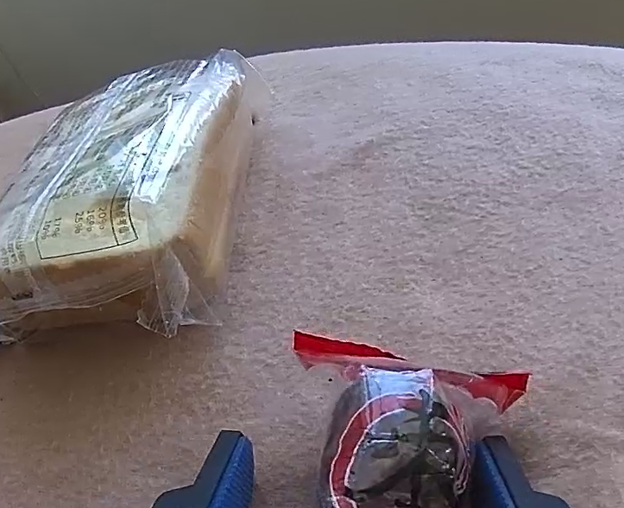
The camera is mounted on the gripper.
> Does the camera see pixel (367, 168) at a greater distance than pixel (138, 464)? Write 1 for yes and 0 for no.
1
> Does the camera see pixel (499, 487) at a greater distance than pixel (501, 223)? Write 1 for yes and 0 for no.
0
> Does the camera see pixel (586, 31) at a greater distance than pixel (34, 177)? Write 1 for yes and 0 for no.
1
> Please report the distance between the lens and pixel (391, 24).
62cm
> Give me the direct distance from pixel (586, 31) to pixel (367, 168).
59cm
